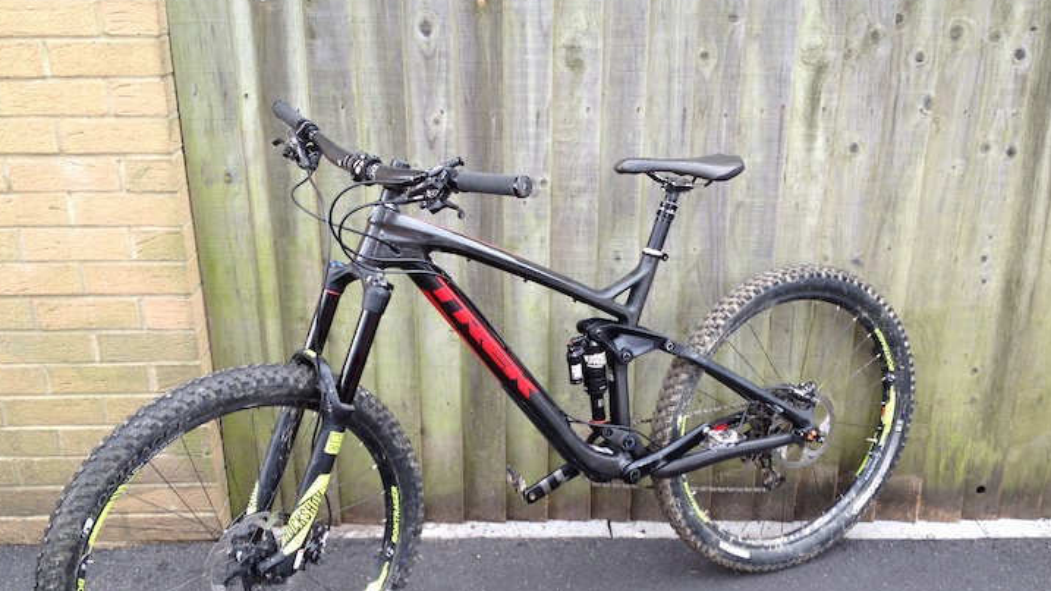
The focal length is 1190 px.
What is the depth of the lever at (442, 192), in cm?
179.2
